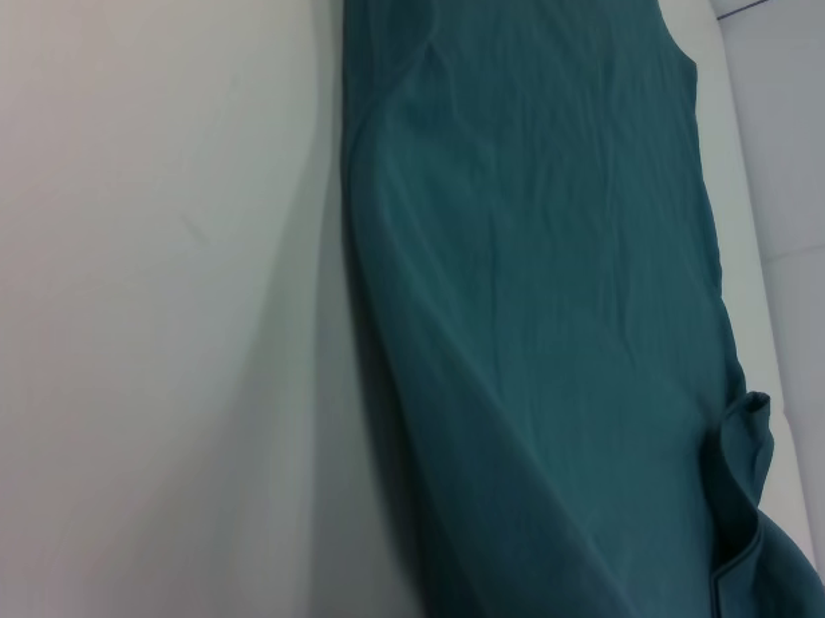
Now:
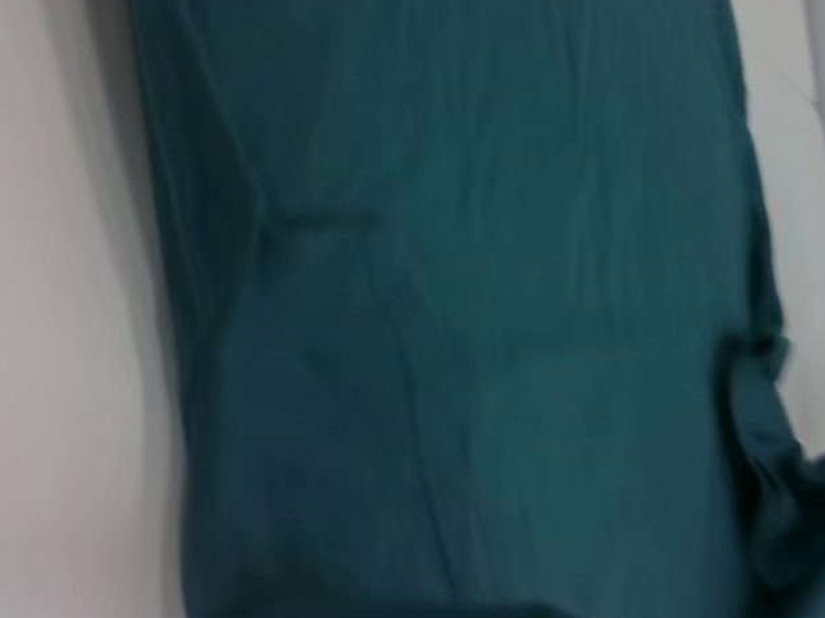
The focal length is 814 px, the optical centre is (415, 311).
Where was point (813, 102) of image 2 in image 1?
[779, 405]
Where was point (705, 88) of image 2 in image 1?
[708, 366]
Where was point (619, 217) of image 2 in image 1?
[654, 464]
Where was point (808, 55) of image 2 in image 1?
[772, 363]
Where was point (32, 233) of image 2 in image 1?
[216, 336]
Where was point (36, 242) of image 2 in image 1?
[218, 346]
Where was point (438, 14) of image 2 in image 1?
[528, 240]
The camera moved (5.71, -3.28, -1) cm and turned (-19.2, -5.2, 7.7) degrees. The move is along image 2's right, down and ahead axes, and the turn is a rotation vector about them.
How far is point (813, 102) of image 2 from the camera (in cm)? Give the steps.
In image 1: (779, 405)
Lens distortion: small
Corrected for the turn = (779, 405) rotated by (19.2, 5.2, -7.7) degrees = (875, 68)
Parallax in x = 875 - 813 = 62 px
Pixels from centre = 875 - 415 = 460 px
Depth = (focal length * move right - pixels from centre * move ahead) / parallax = (814 * 5.71 - 460 * (-1)) / 62 = (4647.94 - (-460)) / 62 = 5107.94 / 62 = 82.4 cm
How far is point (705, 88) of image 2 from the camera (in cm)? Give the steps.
In image 1: (708, 366)
Lens distortion: small
Corrected for the turn = (708, 366) rotated by (19.2, 5.2, -7.7) degrees = (796, 36)
Parallax in x = 796 - 705 = 91 px
Pixels from centre = 796 - 415 = 381 px
Depth = (focal length * move right - pixels from centre * move ahead) / parallax = (814 * 5.71 - 381 * (-1)) / 91 = (4647.94 - (-381)) / 91 = 5028.94 / 91 = 55.3 cm
